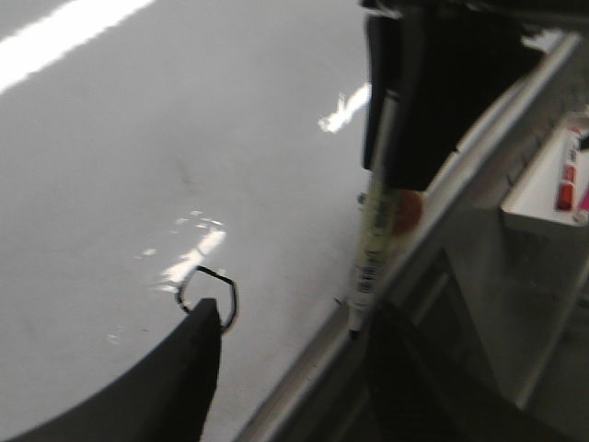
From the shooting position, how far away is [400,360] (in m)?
0.084

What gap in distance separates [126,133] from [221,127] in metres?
0.062

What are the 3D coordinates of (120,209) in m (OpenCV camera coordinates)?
(-0.107, 0.004, 0.278)

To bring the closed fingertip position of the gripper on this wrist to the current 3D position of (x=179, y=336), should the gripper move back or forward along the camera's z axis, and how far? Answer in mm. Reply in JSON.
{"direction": "back", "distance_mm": 28}

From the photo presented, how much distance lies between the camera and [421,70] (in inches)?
6.41

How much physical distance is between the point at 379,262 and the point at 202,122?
0.544ft

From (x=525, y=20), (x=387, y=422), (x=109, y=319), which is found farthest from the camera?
(x=109, y=319)

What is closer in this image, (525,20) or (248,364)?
(525,20)

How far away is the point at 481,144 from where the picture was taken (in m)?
0.388

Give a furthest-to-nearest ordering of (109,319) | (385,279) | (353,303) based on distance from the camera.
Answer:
(385,279) > (109,319) > (353,303)

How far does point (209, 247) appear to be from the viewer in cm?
28.9

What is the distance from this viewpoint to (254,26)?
35.1 centimetres

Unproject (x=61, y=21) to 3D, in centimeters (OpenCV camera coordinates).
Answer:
(-15.4, -11.9, 30.2)

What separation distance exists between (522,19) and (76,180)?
24.5 cm

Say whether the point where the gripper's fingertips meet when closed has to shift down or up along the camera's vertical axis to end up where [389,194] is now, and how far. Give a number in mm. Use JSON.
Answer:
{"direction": "up", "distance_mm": 37}

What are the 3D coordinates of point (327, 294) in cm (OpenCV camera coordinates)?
(2.2, 6.2, 30.6)

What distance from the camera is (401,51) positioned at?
0.189m

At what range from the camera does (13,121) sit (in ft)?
0.897

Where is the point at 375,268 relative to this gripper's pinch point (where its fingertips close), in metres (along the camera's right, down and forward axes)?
(0.039, -0.002, 0.099)

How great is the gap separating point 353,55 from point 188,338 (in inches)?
12.91

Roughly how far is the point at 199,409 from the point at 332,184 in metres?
0.257

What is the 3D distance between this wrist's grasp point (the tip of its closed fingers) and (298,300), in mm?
185

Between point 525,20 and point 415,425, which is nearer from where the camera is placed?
point 415,425

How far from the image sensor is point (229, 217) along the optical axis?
29.9 centimetres

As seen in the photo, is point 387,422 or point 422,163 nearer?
point 387,422

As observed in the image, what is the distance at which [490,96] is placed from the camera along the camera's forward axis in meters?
0.174

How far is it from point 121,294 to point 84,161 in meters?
0.085
